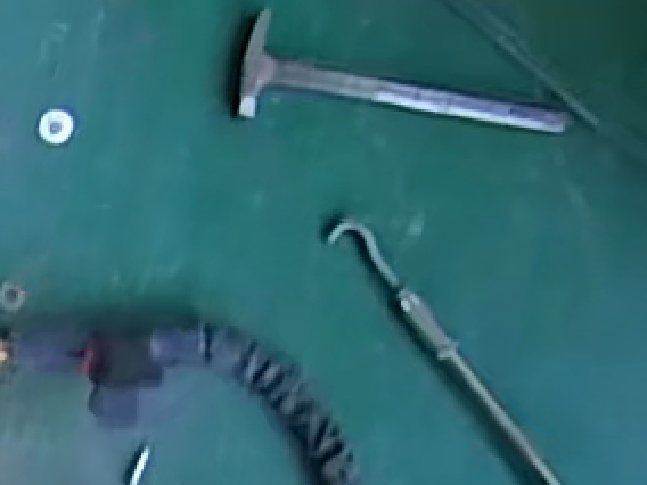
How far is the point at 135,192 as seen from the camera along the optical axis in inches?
47.06

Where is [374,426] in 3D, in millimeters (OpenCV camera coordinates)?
(45, 163, 1189)

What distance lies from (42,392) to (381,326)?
0.30 m

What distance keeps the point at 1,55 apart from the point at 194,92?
0.584ft

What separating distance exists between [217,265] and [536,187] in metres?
0.30

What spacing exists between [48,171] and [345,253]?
277mm

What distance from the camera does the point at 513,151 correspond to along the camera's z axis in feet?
4.00

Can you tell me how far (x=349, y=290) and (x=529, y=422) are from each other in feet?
0.69

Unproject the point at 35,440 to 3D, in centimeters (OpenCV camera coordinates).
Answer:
(-24.9, 17.1, 114.4)

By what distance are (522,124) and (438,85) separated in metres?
0.08

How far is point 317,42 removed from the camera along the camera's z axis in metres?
1.21

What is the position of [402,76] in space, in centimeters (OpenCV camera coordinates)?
(7.2, -15.3, 122.1)

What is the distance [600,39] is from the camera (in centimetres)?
121.9

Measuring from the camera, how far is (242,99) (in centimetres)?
119.6

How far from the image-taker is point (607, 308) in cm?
122.2

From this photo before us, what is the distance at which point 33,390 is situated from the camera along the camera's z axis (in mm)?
1145

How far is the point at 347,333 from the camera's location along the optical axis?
120.1 centimetres

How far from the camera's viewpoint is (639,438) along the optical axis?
1.24 metres
